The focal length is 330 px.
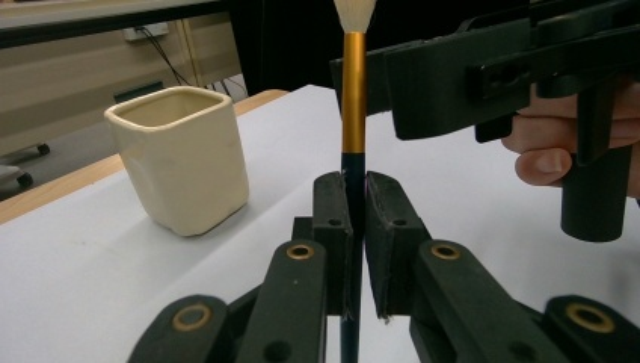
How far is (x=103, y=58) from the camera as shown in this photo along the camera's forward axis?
123.3 centimetres

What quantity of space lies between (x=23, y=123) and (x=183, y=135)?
1.293 meters

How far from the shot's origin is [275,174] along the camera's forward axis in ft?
1.228

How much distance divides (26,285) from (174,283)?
0.392ft

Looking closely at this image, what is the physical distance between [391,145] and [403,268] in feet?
1.161

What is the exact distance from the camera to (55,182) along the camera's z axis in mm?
418

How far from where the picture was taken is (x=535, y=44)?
0.093 meters

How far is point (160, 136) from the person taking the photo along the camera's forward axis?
0.229 m

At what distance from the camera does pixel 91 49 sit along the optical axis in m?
1.194

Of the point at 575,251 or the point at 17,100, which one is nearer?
the point at 575,251

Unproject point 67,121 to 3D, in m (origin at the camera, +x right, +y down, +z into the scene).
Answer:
(-0.952, -0.225, 1.220)

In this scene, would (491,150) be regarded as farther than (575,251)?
Yes

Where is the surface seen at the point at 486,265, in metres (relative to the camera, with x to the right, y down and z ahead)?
(0.127, 0.064, 0.249)

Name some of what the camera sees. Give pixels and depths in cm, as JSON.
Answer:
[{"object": "makeup brush", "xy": [353, 99], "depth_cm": 9.1}, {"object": "square cream cup", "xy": [181, 158], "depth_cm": 24.4}]

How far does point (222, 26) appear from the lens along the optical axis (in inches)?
60.63

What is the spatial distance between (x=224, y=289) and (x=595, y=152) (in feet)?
0.757

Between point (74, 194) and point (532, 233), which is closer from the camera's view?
point (532, 233)

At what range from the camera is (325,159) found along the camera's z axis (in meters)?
0.396
